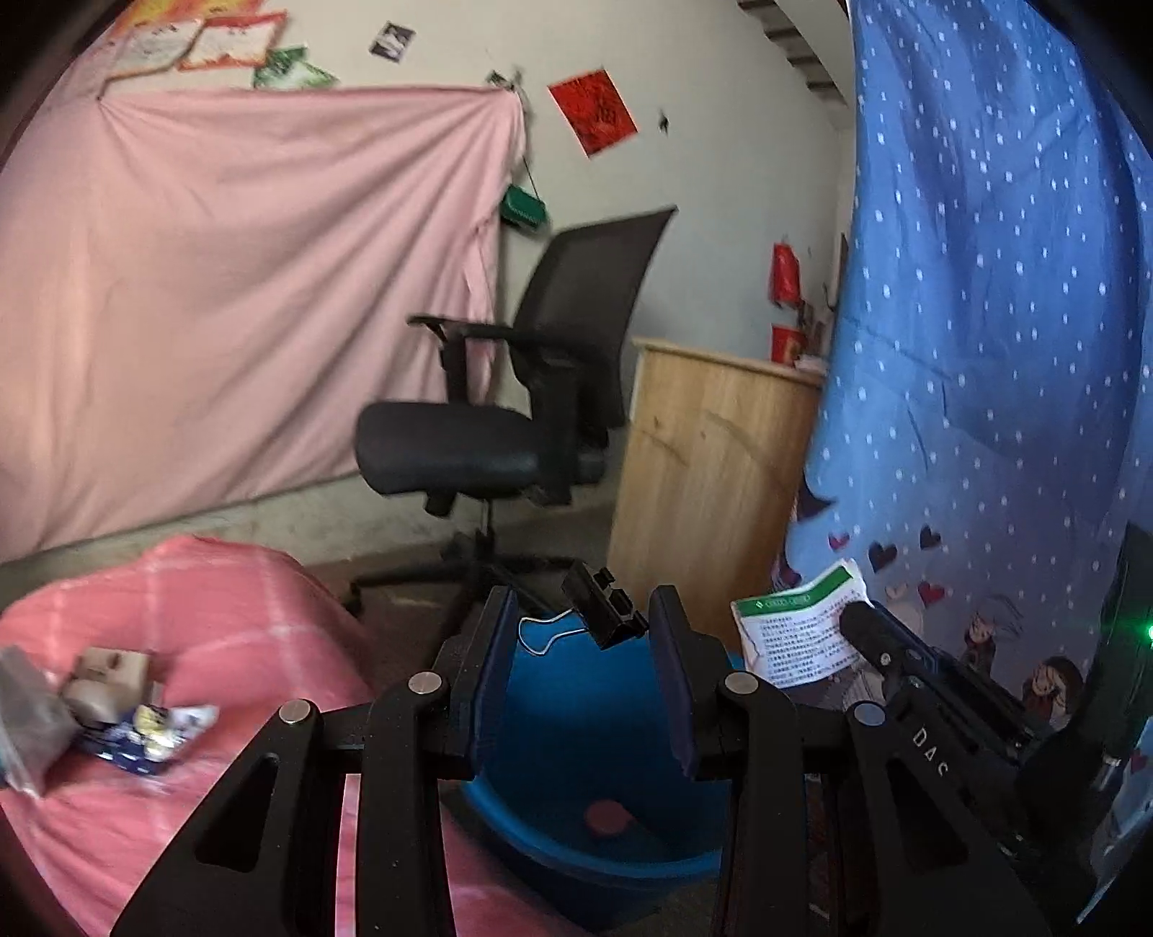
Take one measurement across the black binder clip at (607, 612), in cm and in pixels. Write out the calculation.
Real size: about 2.7 cm
Opposite edges: (573, 565), (627, 640)
Size in the image = sqrt((627 - 573)^2 + (640 - 565)^2) = 92 px
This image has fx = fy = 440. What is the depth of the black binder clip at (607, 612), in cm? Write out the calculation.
Distance = focal length * real size / size in the image = 440 * 2.7 / 92 = 12.9 cm
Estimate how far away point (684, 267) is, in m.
1.775
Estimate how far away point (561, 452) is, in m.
0.669
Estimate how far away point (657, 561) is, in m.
0.779
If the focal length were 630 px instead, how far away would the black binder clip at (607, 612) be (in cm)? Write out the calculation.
Distance = focal length * real size / size in the image = 630 * 2.7 / 92 = 18.5 cm
